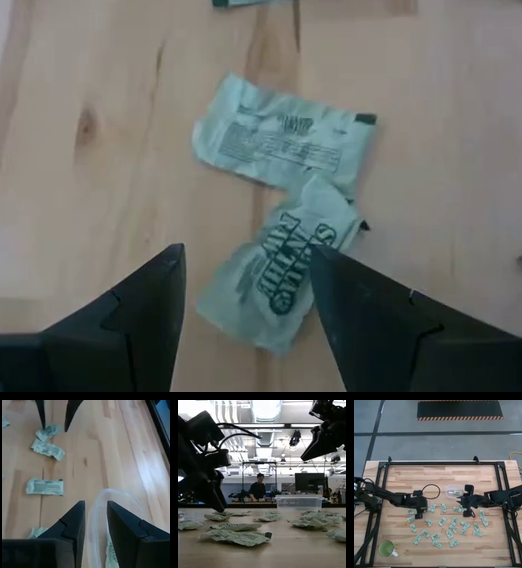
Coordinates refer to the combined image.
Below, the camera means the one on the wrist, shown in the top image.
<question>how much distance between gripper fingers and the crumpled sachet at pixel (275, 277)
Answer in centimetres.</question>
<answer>1.1 cm</answer>
